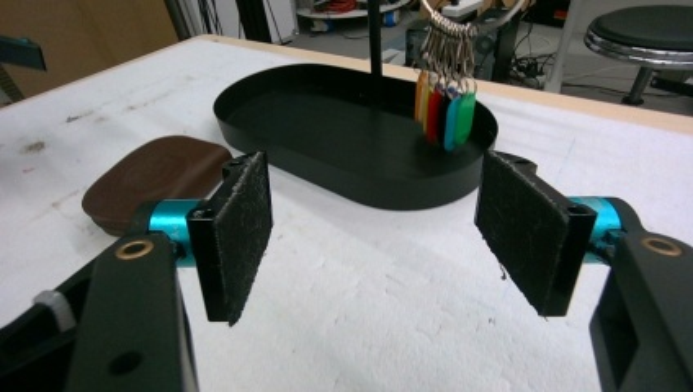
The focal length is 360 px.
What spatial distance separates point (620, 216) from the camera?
0.08m

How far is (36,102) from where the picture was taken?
510 millimetres

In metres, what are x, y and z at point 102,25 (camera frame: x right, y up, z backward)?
(-1.103, 0.770, -1.593)

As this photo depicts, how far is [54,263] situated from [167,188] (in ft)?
0.32

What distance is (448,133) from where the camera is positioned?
0.949ft

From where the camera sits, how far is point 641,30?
0.81 m

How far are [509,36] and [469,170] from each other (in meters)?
1.68

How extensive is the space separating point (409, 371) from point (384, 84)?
289mm

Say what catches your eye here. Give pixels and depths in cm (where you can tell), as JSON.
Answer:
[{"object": "pouch", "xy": [156, 175], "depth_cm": 28.6}, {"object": "tags", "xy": [443, 105], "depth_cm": 28.0}, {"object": "tray", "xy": [327, 164]}]

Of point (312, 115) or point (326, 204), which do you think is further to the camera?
point (312, 115)

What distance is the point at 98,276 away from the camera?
62 mm

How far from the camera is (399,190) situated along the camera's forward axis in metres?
0.25

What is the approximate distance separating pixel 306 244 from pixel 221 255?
0.582 feet

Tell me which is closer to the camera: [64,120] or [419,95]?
[419,95]

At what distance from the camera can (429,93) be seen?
11.33 inches

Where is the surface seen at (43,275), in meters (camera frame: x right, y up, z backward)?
(-0.218, -0.058, -0.254)

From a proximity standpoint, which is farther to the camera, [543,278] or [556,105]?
[556,105]

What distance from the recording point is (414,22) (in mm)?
2781
